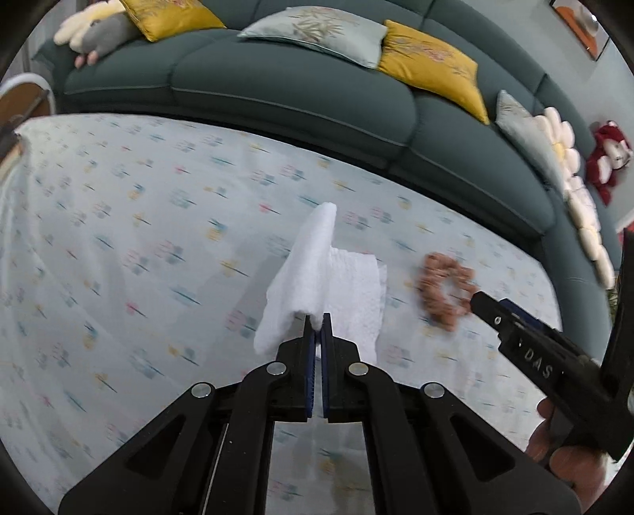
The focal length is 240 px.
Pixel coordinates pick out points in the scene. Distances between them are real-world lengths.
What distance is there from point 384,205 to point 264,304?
0.159 metres

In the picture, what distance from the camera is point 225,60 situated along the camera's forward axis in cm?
46.0

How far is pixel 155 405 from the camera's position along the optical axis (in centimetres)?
11.5

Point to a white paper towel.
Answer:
[317,269]

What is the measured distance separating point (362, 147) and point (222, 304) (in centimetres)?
57.0

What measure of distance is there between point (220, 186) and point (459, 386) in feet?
0.946

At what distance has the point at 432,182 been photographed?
2.065ft

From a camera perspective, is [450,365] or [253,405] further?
[450,365]

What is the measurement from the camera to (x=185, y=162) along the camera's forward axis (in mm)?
207

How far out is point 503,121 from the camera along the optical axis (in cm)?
58.8

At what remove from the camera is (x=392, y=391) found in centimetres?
6.4

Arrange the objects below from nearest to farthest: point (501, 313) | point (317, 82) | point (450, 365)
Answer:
point (501, 313)
point (450, 365)
point (317, 82)

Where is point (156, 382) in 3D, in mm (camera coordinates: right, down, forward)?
(-109, 85, 122)

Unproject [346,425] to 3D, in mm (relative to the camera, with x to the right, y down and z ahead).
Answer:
(20, 119, 143)

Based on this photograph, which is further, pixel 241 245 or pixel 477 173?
pixel 477 173

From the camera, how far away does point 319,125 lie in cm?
55.4

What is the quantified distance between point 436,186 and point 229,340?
0.692m

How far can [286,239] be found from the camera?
0.651 ft
